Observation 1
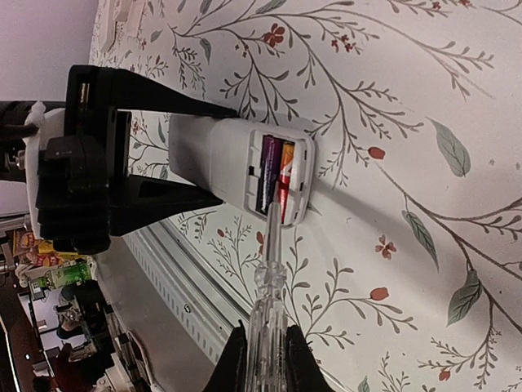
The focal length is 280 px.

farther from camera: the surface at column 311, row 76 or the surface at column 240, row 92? surface at column 240, row 92
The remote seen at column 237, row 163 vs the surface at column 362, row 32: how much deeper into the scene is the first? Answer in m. 0.049
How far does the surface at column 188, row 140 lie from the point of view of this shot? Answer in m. 0.195
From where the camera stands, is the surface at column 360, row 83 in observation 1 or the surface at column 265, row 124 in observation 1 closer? surface at column 360, row 83 in observation 1
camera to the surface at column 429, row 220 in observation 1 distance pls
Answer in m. 0.106
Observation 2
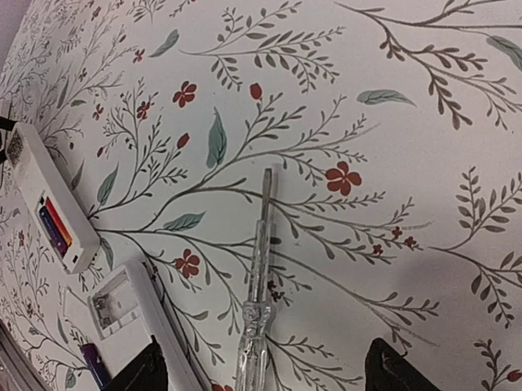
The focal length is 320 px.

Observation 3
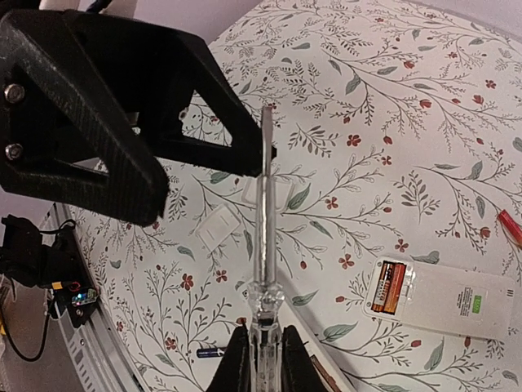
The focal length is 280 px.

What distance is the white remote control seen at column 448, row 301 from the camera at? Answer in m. 0.182
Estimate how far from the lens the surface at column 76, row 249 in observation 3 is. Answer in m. 0.401
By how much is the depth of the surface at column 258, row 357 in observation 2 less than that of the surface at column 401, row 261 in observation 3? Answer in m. 0.084
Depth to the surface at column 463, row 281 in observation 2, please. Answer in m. 0.098
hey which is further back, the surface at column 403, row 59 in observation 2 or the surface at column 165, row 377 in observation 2 surface at column 403, row 59 in observation 2
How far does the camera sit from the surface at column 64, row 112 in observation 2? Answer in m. 0.248
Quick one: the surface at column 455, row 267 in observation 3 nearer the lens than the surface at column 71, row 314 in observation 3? Yep.
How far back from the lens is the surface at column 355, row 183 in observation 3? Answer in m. 0.278
